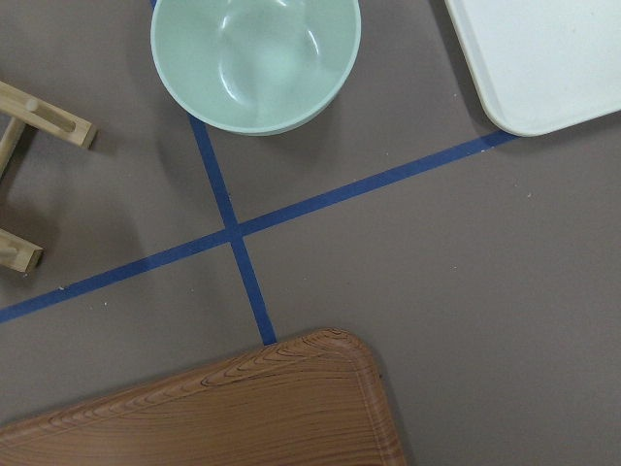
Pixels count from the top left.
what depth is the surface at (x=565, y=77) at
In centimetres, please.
32.2

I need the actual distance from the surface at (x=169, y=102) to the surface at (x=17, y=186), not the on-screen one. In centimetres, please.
13.4

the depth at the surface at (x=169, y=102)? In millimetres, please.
343

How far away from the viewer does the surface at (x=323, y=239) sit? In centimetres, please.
32.8

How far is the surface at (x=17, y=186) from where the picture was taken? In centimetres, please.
34.7

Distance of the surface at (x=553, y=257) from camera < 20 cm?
no

